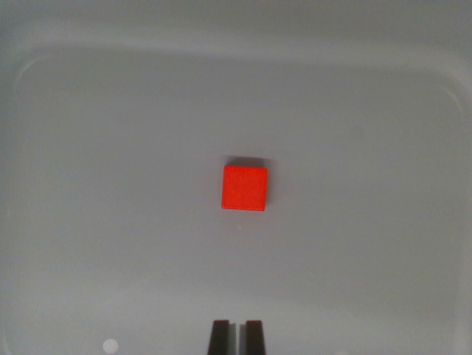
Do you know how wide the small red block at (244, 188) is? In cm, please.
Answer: about 4.4 cm
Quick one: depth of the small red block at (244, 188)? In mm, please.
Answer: about 454 mm
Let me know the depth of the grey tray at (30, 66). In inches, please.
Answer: about 18.2 in
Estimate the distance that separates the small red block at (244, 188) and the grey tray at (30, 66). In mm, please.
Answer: about 250 mm
